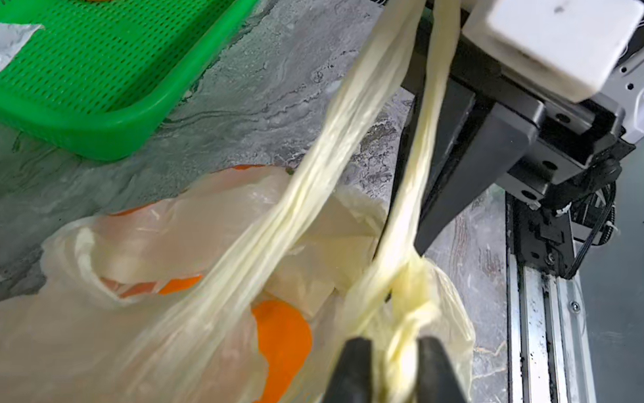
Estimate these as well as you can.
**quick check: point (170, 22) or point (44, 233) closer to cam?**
point (44, 233)

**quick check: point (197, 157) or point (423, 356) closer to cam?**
point (423, 356)

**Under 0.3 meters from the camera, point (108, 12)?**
no

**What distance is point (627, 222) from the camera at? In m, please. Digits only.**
0.537

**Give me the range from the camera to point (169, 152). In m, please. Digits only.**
0.477

